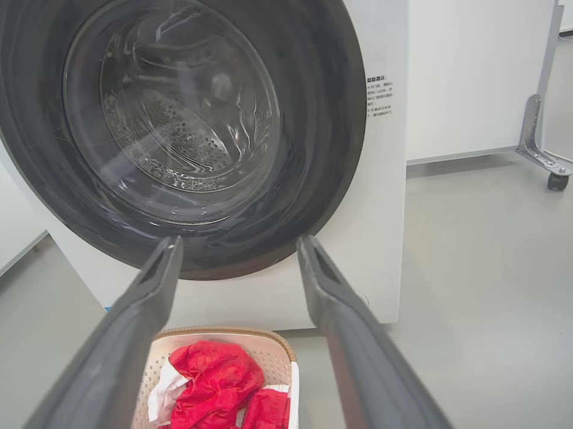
The camera's distance to the spot at x=110, y=58 comes out to 14.9 inches.
The actual distance between the spot at x=218, y=142 and the spot at x=1, y=49 is close to 11.6 inches.
Seen from the camera, the spot at x=468, y=121 lies further off than the spot at x=89, y=232 by about 23.5 inches.
Taking depth into account, the spot at x=468, y=121 and the spot at x=89, y=232 are 45.2 inches apart.
The camera depth at the spot at x=385, y=214 is 19.3 inches.
